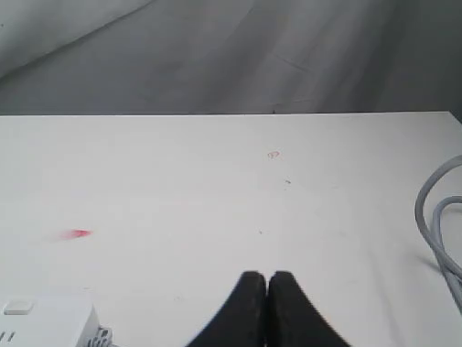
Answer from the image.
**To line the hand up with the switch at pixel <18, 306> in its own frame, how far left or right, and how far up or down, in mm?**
left 168 millimetres; down 105 millimetres

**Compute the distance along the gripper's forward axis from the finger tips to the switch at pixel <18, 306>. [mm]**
173 millimetres

